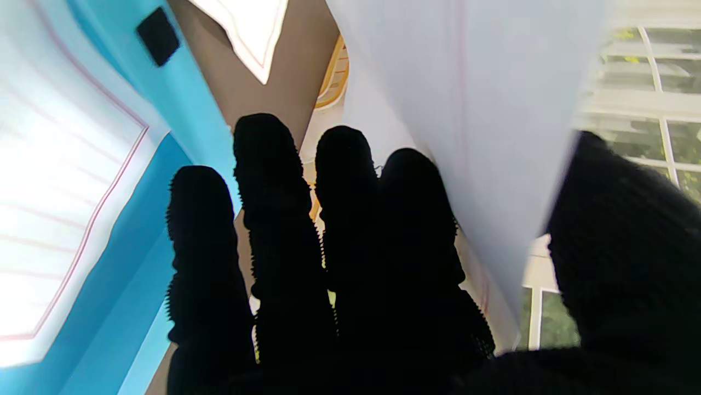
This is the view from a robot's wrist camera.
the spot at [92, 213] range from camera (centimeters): 19
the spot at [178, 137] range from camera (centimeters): 19
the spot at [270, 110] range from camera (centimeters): 46
